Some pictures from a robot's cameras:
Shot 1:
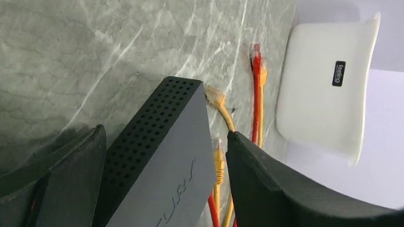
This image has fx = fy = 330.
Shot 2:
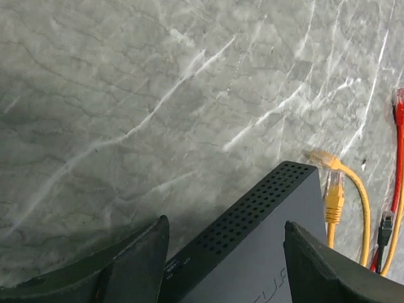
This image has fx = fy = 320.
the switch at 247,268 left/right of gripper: right
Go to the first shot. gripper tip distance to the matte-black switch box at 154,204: 37 mm
